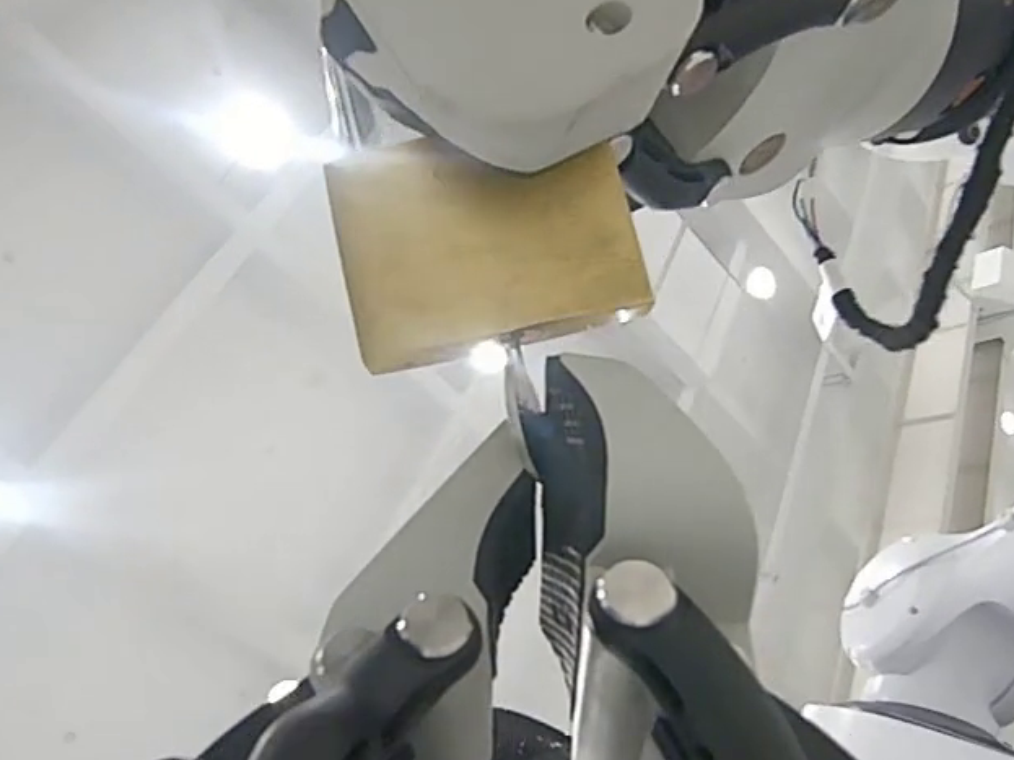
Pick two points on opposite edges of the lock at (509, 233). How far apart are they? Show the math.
Actual size ≈ 5.0 cm
Edge pixels: (341, 271), (629, 207)
Apparent size = √((629 - 341)² + (271 - 207)²) = 295 px
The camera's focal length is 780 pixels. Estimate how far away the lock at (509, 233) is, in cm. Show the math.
Depth = focal length × actual size / apparent size = 780 × 5.0 / 295 = 13.2 cm
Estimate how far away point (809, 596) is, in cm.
454.7
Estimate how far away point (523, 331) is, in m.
0.133
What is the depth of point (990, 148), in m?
0.242
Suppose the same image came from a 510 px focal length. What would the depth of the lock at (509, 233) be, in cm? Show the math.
Depth = focal length × actual size / apparent size = 510 × 5.0 / 295 = 8.6 cm
